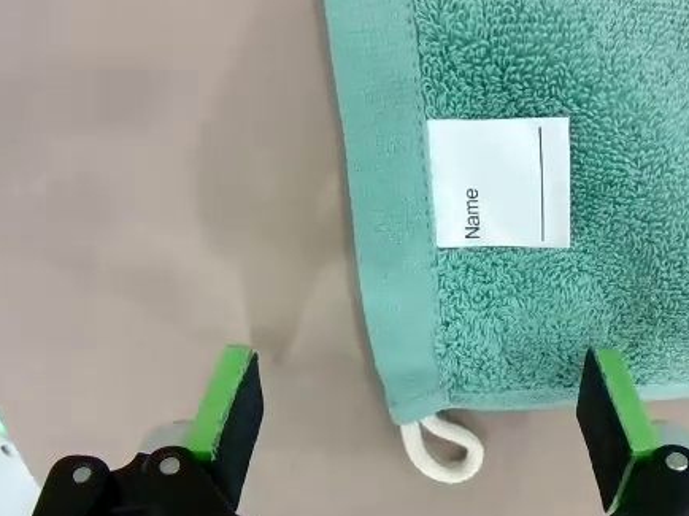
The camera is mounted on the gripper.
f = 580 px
Query: 0.05 metres: is the white label wider than that?
Result: no
Query: What's the depth of the white label in this frame? Use m.
Result: 0.130 metres
Query: Give me the range from the camera to the towel. Use m.
Result: 0.117 metres
